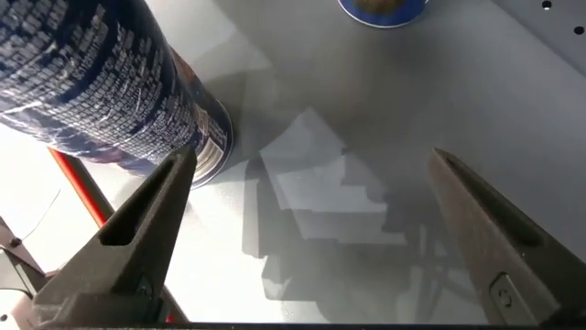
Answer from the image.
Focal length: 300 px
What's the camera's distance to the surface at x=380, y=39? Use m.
0.216

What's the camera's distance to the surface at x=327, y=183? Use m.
0.193

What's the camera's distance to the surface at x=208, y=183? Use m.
0.194

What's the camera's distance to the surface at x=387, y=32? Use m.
0.217

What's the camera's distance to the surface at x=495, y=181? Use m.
0.191

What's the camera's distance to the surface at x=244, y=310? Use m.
0.176

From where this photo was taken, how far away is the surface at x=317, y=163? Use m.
0.196

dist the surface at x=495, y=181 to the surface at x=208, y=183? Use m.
0.186

